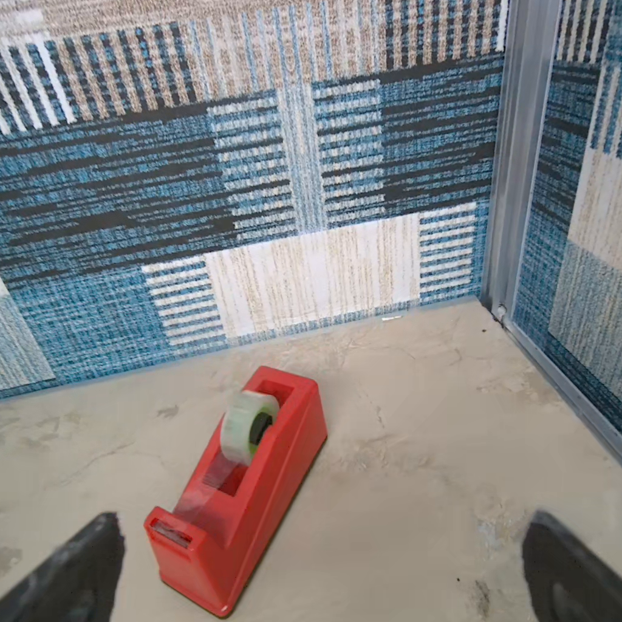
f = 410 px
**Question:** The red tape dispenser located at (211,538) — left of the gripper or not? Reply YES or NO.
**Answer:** YES

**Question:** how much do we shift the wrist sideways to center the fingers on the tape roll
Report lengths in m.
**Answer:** Left: 0.055 meters

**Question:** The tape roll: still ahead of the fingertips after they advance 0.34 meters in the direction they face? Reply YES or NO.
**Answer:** NO

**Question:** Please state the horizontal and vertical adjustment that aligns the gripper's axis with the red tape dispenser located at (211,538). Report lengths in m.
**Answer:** Left: 0.070 meters, down: 0.140 meters

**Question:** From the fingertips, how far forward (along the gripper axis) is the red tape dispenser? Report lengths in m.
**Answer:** 0.101 meters

